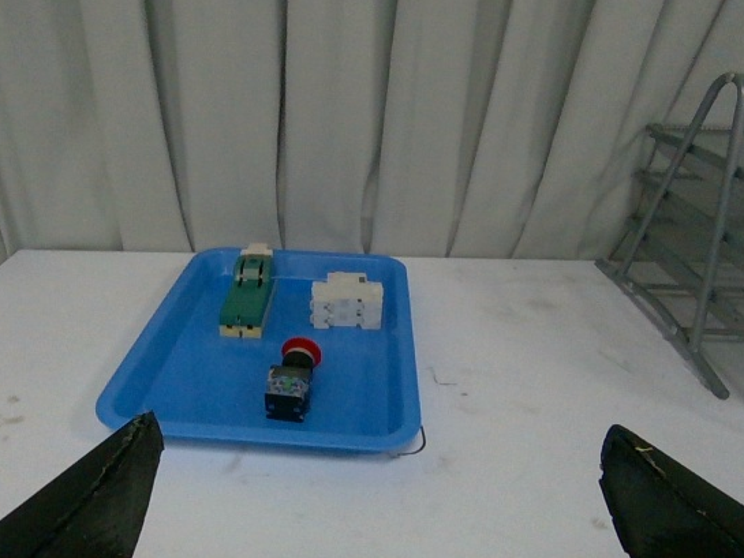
Lateral offset direction of the button at (291, 377) relative to the TCP: left or right? Reply in plain English.
=> Pretty sure it's left.
Let me know the depth of the button at (291, 377). I need it in centimetres. A rough figure will do. Reply in plain English.
=> Somewhere near 47 cm.
